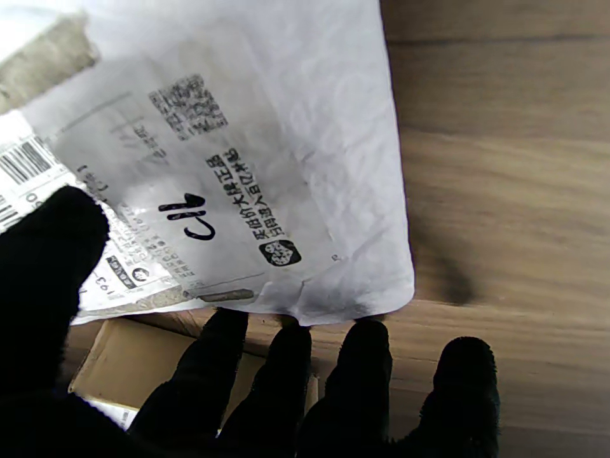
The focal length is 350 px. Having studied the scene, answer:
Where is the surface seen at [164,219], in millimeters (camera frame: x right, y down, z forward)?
(-39, -3, 92)

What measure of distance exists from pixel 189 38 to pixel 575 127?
108mm

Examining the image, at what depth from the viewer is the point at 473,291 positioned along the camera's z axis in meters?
0.155

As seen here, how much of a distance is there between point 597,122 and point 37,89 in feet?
0.464

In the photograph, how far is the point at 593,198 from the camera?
4.87 inches

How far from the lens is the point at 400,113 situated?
10.5 cm

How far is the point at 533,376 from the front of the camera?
0.199m

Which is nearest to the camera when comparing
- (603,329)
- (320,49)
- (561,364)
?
(320,49)

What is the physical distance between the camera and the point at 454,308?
163mm

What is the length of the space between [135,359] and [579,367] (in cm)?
22.7

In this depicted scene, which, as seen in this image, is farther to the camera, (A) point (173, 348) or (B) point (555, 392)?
(B) point (555, 392)

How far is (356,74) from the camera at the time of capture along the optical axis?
73 millimetres

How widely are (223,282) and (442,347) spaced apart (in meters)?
0.128

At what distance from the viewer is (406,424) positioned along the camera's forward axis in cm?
25.2

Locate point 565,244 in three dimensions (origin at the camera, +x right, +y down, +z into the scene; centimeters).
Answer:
(9.3, 0.6, 13.7)

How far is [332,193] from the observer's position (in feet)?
0.285

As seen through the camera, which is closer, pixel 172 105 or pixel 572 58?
pixel 172 105

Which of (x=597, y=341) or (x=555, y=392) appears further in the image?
(x=555, y=392)

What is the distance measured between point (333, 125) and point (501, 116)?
5.8 centimetres

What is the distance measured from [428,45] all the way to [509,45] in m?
0.020

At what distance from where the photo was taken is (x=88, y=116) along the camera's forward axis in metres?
0.068

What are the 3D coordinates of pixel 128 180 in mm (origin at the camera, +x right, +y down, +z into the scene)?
(-44, -12, 81)

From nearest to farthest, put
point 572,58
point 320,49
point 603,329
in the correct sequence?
point 320,49
point 572,58
point 603,329
